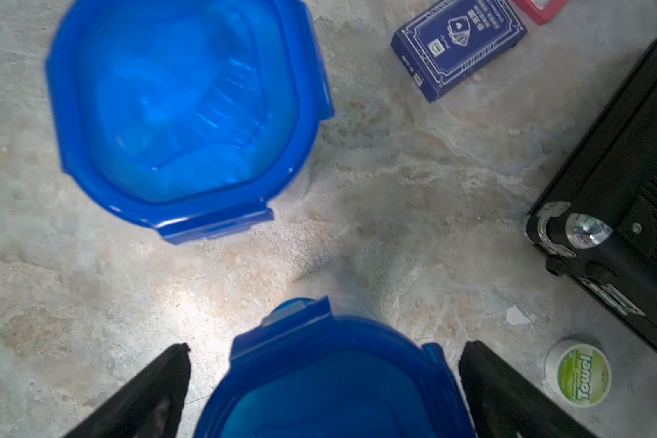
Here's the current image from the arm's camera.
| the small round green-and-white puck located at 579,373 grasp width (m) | 0.052 |
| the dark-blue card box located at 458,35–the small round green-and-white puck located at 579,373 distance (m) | 0.268 |
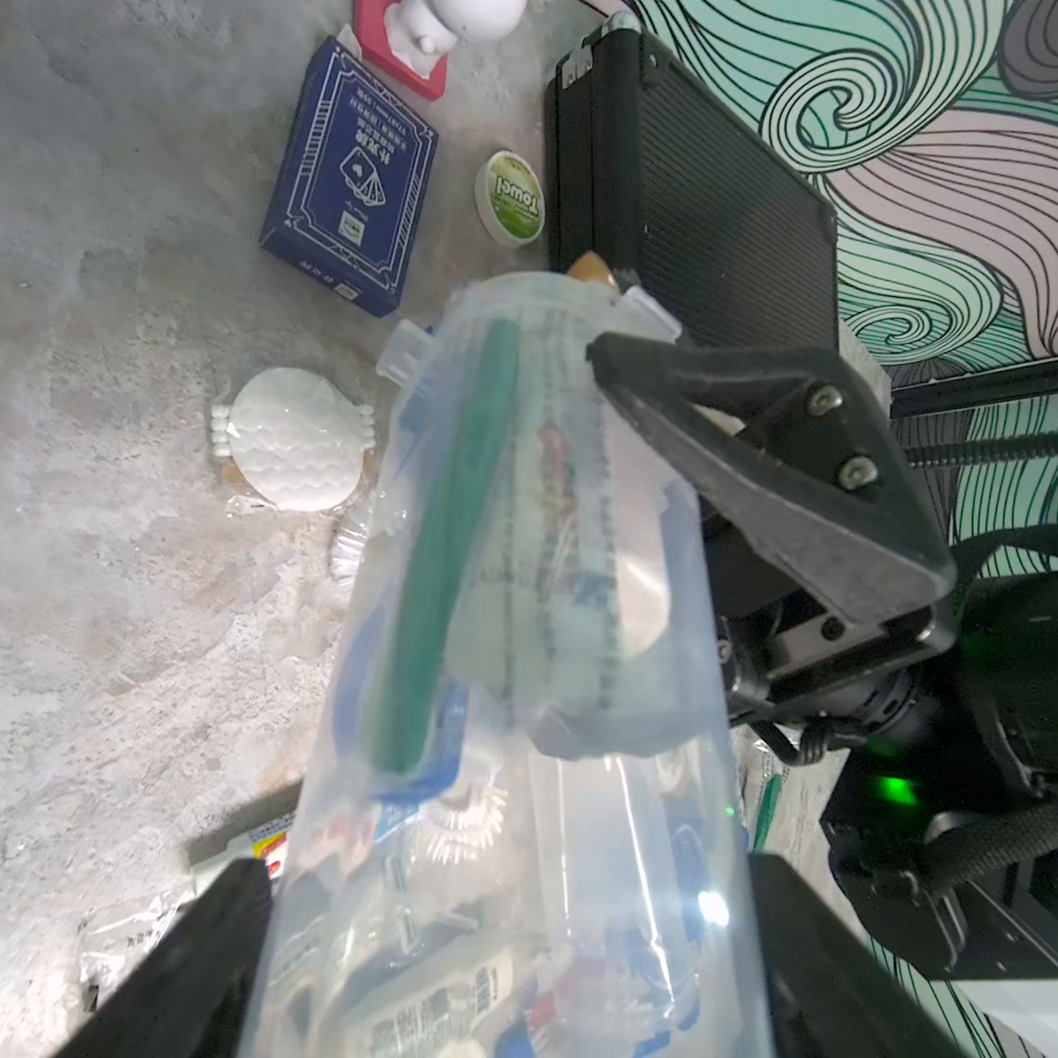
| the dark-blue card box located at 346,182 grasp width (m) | 0.064 |
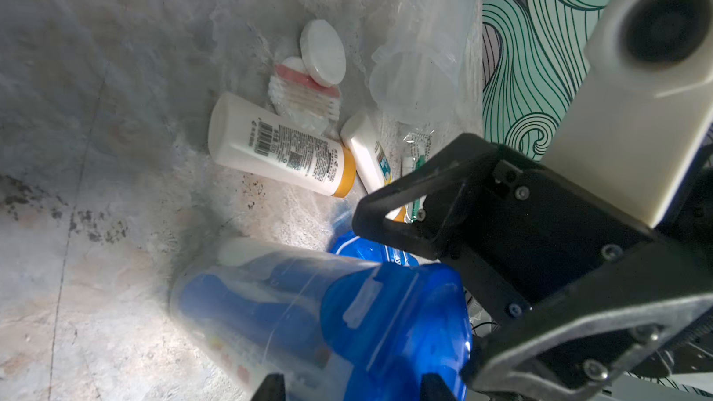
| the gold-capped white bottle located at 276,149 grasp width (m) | 0.037 |
